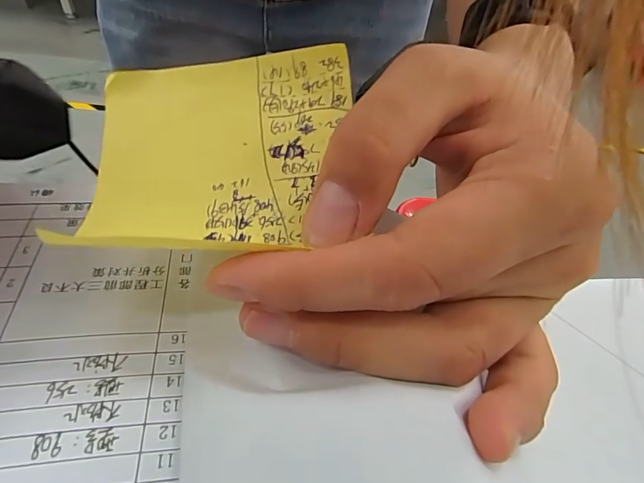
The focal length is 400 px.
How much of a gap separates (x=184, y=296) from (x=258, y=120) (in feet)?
0.188

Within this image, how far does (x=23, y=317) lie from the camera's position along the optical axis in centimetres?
11.1

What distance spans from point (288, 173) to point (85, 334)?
0.071 metres

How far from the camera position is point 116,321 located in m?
0.113

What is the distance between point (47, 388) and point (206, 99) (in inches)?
3.49

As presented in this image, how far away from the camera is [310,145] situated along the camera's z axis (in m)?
0.117

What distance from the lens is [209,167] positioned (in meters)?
0.116

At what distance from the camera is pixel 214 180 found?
11.5cm

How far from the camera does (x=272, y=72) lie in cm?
12.1

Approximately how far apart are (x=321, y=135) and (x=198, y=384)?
75mm

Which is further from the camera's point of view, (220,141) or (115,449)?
(220,141)

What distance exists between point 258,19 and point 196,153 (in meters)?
0.369

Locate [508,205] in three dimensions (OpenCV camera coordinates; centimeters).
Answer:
(3.8, -0.7, 8.1)

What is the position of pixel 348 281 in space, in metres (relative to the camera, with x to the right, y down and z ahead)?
(0.005, 0.008, 0.083)

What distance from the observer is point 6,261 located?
12.2 centimetres

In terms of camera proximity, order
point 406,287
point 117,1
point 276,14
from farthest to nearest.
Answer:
point 276,14, point 117,1, point 406,287

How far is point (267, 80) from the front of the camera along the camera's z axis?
0.399 feet

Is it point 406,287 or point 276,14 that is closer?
point 406,287

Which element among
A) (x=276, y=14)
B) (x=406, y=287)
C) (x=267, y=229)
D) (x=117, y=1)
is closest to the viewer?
(x=406, y=287)

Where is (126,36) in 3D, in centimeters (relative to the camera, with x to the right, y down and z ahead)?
(-19.4, -20.4, 39.9)

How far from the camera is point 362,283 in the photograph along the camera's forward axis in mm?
82

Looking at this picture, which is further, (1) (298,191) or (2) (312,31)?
(2) (312,31)
